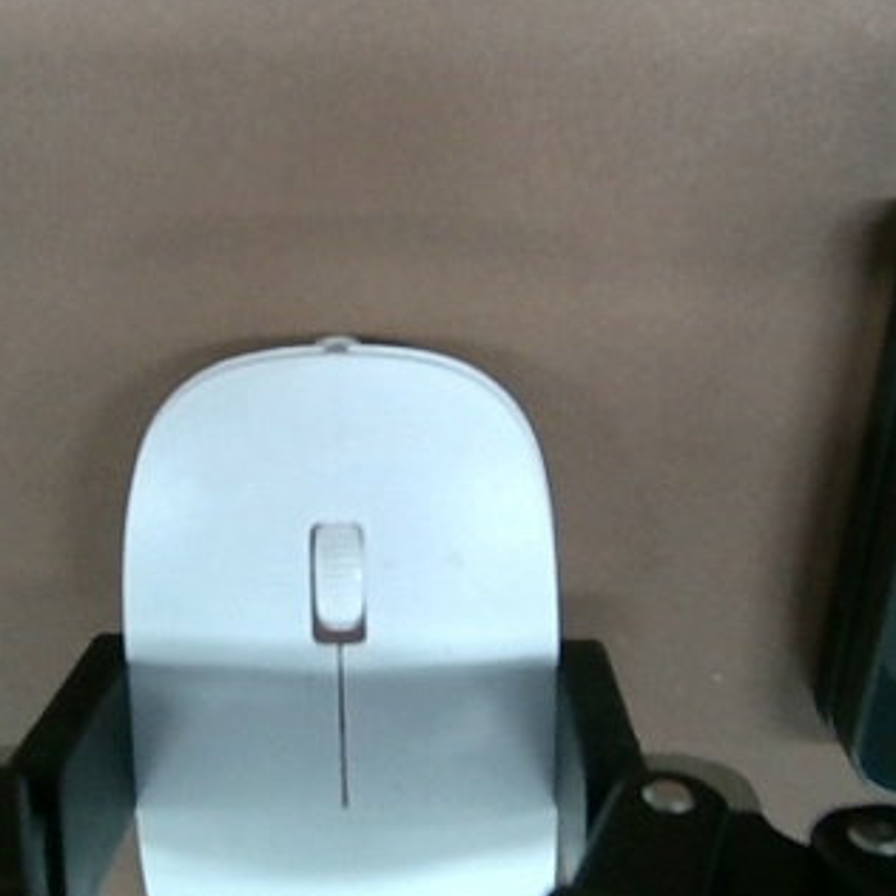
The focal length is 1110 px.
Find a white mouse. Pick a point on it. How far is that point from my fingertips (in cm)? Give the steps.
Where the fingertips would meet: at (346, 730), depth ≈ 16.4 cm
White mouse: at (339, 570), depth ≈ 14.1 cm
Forward = object depth − fingertip depth = 14.1 − 16.4 = -2.3 cm
Right of the fingertips ≈ 0.1 cm
Down from the fingertips ≈ -3.0 cm
Total distance = √(forward² + right² + down²) = √((-2.3)² + 0.1² + (-3.0)²) = 3.8 cm
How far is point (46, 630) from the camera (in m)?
0.160
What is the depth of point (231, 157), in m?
0.142
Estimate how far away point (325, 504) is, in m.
0.140
